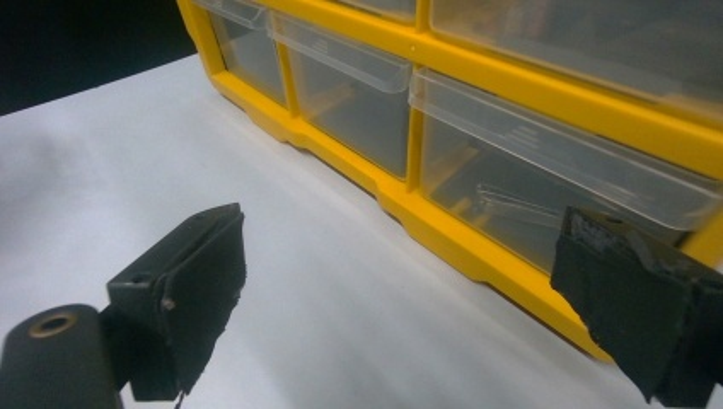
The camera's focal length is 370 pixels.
Looking through the camera, the surface at column 379, row 234 is about 0.24m away.
Seen from the camera, the surface at column 256, row 263 lies at a depth of 0.23m.
In terms of distance to the camera, between the surface at column 706, row 155 and the surface at column 425, row 311 the larger belongs to the surface at column 425, row 311.
Between the surface at column 652, row 317 and the surface at column 84, row 174, the one that lies farther from the camera is the surface at column 84, row 174.
